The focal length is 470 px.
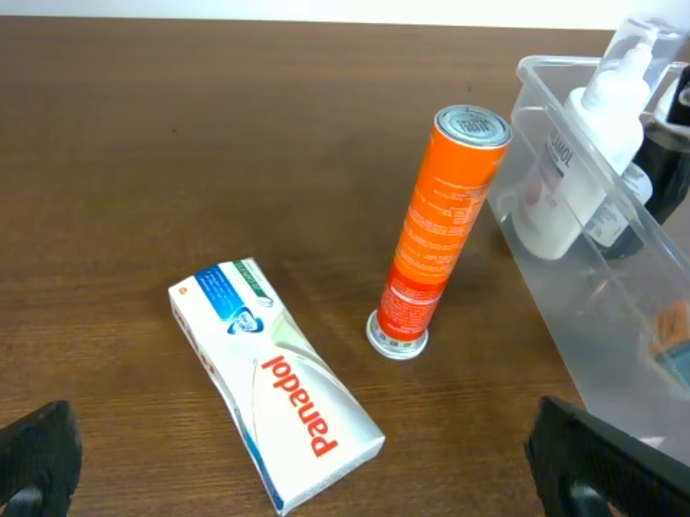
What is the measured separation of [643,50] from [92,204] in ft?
1.10

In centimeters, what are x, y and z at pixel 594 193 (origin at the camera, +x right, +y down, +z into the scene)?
(13.1, -3.4, 25.5)

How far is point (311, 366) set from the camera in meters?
0.21

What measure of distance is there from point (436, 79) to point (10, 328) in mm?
439

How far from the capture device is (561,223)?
28.5 cm

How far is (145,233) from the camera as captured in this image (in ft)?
0.98

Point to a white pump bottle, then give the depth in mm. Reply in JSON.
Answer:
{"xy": [607, 118], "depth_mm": 260}

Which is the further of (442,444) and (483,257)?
(483,257)

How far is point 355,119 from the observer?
0.42 m

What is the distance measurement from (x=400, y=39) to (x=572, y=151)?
0.36 m

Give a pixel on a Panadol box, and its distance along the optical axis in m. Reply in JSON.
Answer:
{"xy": [275, 379], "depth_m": 0.207}

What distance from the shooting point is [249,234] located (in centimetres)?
31.1

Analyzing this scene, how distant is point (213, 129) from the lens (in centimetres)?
38.8

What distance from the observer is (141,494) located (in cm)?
19.6

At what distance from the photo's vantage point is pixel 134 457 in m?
0.21

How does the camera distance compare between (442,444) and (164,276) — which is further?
(164,276)

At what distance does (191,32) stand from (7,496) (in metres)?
0.54

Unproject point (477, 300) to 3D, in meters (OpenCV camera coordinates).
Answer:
(0.082, 0.026, 0.298)

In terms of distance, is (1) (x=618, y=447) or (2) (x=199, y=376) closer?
(1) (x=618, y=447)
